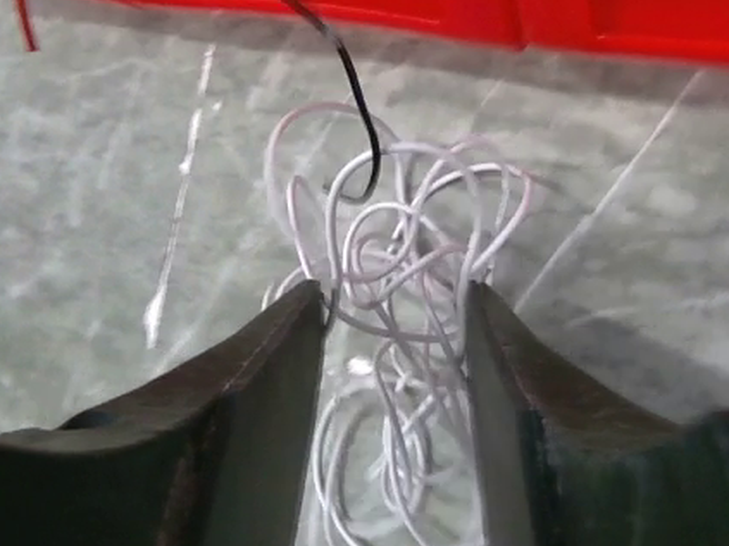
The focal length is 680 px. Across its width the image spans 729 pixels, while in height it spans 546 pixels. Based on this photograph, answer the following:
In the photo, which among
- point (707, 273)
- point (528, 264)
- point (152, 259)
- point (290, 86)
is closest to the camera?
point (707, 273)

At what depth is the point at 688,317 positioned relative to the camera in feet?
0.492

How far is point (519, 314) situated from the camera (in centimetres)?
17.3

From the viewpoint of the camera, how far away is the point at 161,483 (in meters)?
0.059

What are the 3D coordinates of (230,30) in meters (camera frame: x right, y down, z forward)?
(-0.044, -0.079, 0.217)

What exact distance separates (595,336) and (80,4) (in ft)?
0.733

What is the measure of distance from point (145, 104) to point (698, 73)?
182 millimetres

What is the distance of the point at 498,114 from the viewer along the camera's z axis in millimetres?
170

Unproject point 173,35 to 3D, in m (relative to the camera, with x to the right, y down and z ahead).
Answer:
(-0.066, -0.082, 0.231)

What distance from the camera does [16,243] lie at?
0.291 metres

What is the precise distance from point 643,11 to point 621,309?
0.237 ft

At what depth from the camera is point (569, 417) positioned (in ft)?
0.250

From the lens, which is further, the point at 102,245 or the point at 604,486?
the point at 102,245

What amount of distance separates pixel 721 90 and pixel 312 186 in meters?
0.115

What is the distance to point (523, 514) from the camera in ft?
0.211

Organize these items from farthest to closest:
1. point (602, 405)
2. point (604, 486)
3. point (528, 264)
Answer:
point (528, 264), point (602, 405), point (604, 486)

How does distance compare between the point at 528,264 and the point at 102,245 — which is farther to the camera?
the point at 102,245

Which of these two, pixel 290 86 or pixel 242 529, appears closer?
pixel 242 529

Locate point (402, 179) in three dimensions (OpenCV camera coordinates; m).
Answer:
(0.011, -0.026, 0.186)

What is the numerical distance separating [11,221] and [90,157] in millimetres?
58

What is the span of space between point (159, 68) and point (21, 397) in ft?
0.507

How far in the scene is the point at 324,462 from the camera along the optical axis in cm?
21.2

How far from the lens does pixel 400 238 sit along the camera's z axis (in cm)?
18.6
